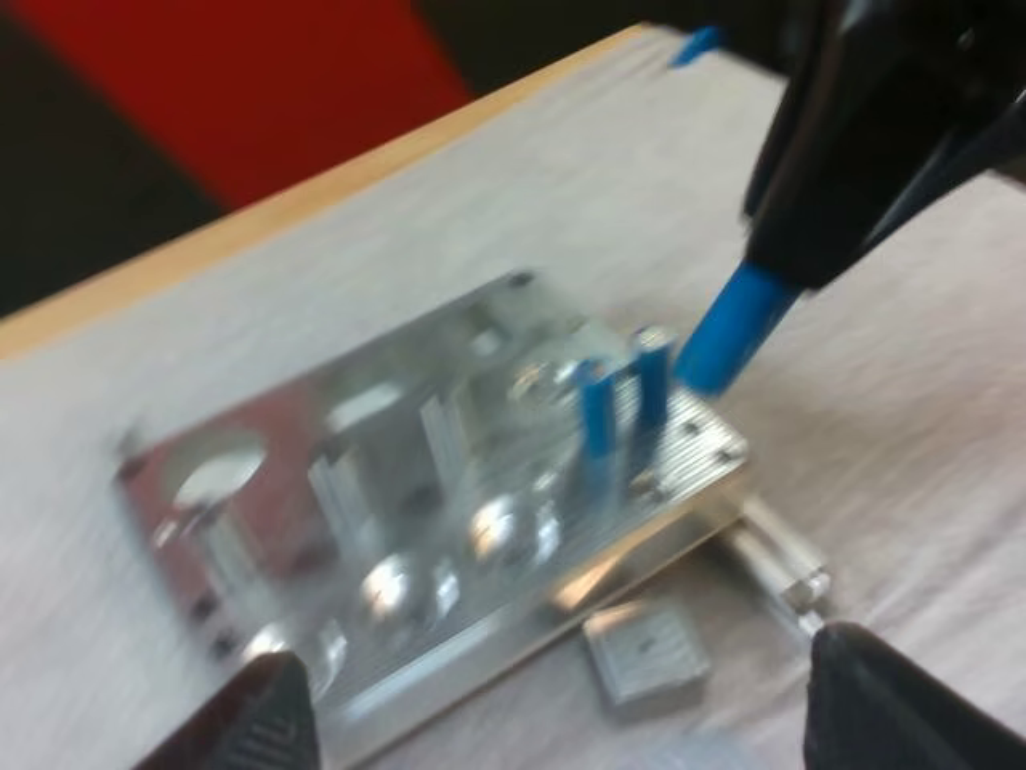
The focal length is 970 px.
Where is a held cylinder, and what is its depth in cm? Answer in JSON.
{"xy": [730, 329], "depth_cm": 25.2}
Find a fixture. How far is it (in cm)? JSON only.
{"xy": [417, 482], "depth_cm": 44.1}
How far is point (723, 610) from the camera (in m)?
0.446
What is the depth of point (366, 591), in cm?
40.4
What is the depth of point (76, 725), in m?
0.437
